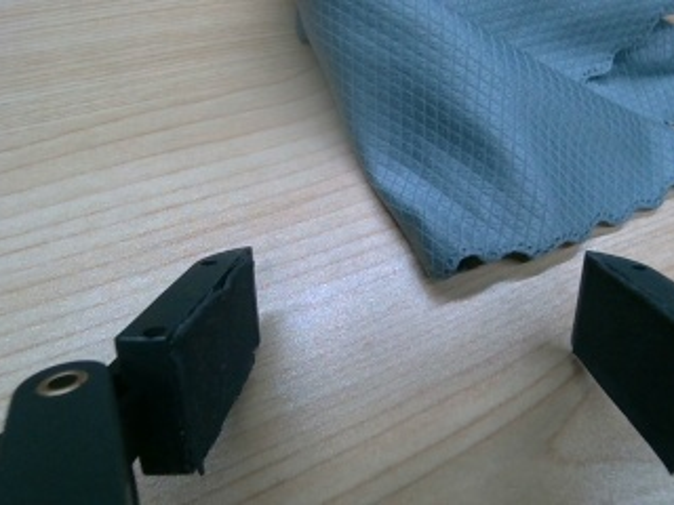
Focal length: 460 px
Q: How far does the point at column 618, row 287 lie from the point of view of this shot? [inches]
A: 3 in
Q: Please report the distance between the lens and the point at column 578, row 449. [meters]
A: 0.09 m
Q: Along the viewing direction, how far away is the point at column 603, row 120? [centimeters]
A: 12 cm
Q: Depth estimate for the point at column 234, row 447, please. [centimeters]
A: 9 cm
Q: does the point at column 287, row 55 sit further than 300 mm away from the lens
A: nope
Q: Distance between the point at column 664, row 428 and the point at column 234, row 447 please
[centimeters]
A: 8 cm
